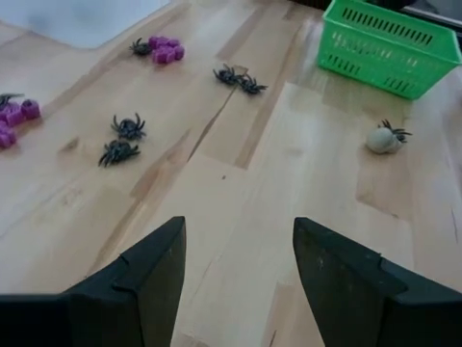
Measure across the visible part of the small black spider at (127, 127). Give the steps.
Real size ≈ 2.4 cm
Edge pixels: (113, 128), (143, 126)
Size in the image = √((143 - 113)² + (128 - 126)²) = 30 px
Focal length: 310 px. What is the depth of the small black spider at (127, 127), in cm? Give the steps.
Distance = focal length · real size / size in the image = 310 · 2.4 / 30 = 24.8 cm
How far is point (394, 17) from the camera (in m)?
0.40
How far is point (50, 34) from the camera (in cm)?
33.0
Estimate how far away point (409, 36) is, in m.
0.40
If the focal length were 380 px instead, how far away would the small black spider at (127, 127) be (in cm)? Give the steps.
Distance = focal length · real size / size in the image = 380 · 2.4 / 30 = 30.4 cm
